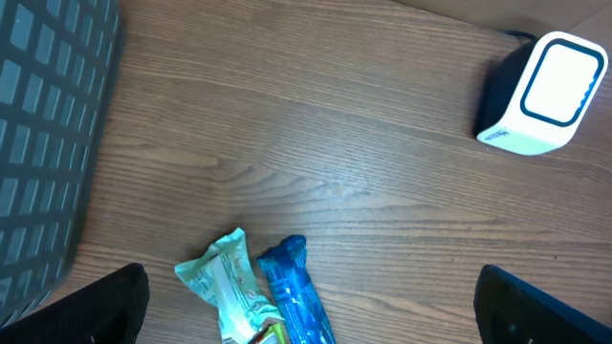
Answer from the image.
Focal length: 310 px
How far away from the viewer does the spot at [460, 102] sit? Measure in inches.
Answer:
16.1 in
How far away from the viewer does the spot at [505, 215] sit? Measure in inches.
Answer:
15.9 in
How far away from the viewer does the spot at [434, 32] sit? Measure in inches.
Answer:
16.3 in
How far away from the viewer does the spot at [96, 33] sit? Measure in inches.
Answer:
12.0 in
How far away from the viewer does the spot at [554, 142] sit? Measure in inches.
Answer:
14.2 in
How far away from the viewer does the spot at [451, 103] sit? Measure in inches.
Answer:
16.1 in
How far does the camera sit from the spot at [350, 264]? Measure in inches.
Answer:
14.7 in
